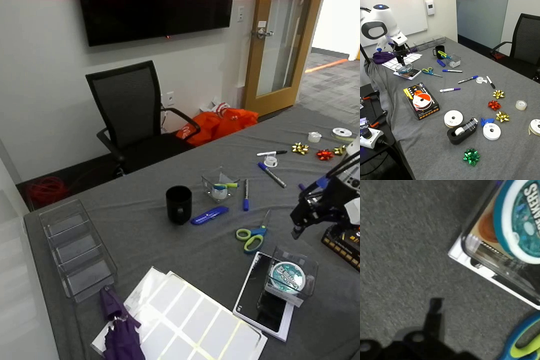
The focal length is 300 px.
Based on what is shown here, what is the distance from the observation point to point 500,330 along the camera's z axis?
0.35m

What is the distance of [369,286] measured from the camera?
1.024ft

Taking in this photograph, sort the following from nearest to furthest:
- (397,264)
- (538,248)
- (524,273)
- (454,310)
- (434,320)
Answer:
(434,320) → (538,248) → (524,273) → (397,264) → (454,310)

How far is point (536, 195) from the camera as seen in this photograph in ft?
0.78

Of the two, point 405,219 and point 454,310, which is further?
point 454,310

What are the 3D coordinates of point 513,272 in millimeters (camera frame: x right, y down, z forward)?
(60, 3, 278)

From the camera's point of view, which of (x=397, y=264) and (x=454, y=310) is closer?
(x=397, y=264)

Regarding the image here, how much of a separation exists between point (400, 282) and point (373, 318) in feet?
0.16

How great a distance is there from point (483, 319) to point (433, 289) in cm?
7.0

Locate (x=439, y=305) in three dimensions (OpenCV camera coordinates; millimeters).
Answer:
(-5, 17, 146)

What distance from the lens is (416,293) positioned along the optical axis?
321 millimetres

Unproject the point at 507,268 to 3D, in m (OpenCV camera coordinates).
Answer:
(0.054, -0.001, 0.275)

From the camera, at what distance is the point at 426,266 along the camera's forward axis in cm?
31.2

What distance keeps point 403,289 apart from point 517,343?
15.1 cm

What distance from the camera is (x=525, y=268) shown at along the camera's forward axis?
0.28 metres

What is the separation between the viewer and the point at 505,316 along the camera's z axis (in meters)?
0.34

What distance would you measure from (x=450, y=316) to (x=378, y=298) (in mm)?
79

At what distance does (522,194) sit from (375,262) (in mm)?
156

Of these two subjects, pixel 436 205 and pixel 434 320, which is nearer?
pixel 434 320

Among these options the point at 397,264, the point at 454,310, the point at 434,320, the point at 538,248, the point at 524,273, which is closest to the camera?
the point at 434,320

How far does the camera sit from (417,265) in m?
0.31

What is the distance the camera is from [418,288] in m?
0.32
